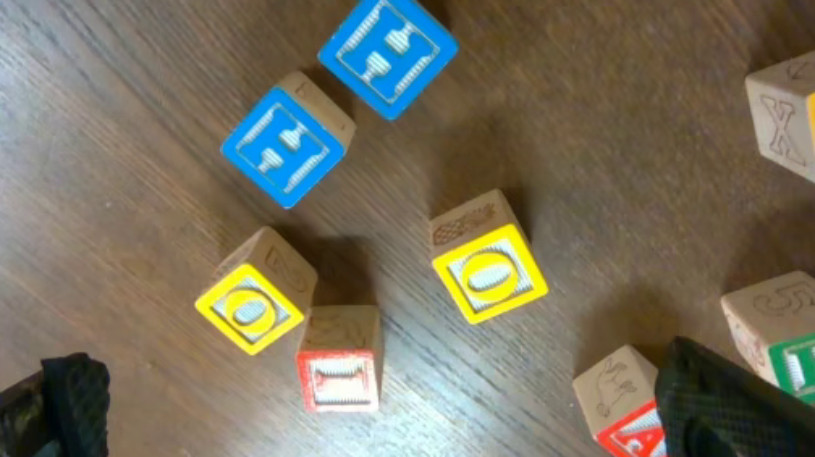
The width of the blue block @ (280, 147) is 3.0 cm.
Along the camera's viewing axis, the blue block @ (280, 147) is 16.6 cm out.
Looking through the camera, the yellow-framed block @ (503, 299) is about 18.0 cm away.
The width across the yellow-framed block @ (503, 299) works out to 3.0 cm.
